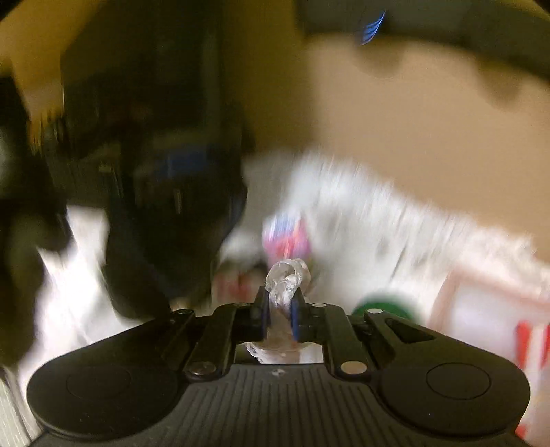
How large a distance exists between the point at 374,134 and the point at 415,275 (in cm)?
19.2

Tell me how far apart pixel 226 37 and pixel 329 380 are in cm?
46.3

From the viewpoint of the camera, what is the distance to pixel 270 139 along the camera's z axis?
0.38m

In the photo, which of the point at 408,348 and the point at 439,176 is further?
the point at 439,176

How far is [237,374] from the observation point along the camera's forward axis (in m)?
0.05

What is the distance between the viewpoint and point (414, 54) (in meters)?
0.21

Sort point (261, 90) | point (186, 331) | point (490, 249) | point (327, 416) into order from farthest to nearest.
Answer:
point (261, 90), point (490, 249), point (186, 331), point (327, 416)

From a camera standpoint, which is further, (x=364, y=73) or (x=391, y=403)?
(x=364, y=73)

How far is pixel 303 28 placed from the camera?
0.854 feet

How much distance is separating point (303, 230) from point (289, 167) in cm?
8.9

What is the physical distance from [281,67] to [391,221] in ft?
0.86

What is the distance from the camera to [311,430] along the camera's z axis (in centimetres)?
3.9

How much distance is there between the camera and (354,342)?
6.6cm

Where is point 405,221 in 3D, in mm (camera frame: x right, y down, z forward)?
(150, -14, 280)

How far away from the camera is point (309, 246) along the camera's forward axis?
32.8 centimetres

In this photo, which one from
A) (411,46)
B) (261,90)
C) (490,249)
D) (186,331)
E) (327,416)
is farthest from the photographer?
(261,90)

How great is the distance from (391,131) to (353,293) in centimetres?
21.1

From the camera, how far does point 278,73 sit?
0.32 meters

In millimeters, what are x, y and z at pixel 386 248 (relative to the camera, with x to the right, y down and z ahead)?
(132, 18, 298)

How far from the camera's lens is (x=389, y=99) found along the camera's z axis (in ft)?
0.86

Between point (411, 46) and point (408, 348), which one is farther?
point (411, 46)

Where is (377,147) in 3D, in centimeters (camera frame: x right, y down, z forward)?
(12.8, -11.3, 30.4)

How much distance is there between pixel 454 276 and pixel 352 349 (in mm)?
243
